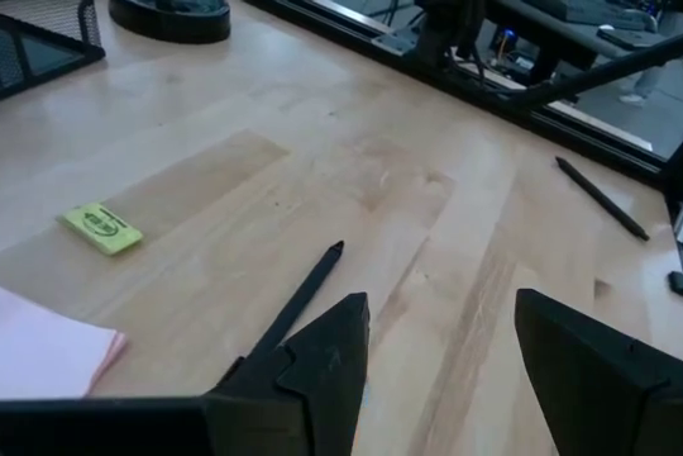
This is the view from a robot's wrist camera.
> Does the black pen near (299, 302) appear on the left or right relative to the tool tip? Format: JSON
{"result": "left"}
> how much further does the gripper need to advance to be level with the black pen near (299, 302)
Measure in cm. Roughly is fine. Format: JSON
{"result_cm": 11}
